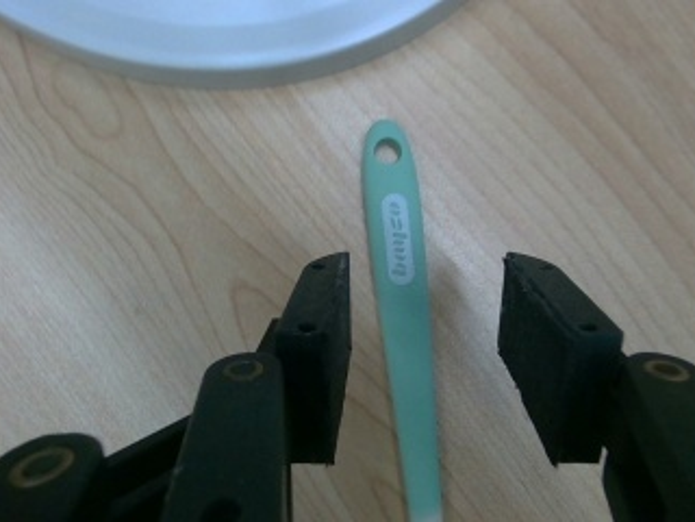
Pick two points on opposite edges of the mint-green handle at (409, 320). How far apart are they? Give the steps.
True size ≈ 1.3 cm
Endpoints: (382, 323), (429, 318)
Size in pixels = √((429 - 382)² + (323 - 318)²) = 47 px
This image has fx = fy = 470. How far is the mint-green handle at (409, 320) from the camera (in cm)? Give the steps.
Distance = focal length × true size / size in pixels = 470 × 1.3 / 47 = 13.0 cm
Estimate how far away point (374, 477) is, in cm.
13.4
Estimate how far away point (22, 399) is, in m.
0.13
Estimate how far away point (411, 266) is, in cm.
13.0
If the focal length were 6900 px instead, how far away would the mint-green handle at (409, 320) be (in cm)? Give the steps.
Distance = focal length × true size / size in pixels = 6900 × 1.3 / 47 = 190.9 cm
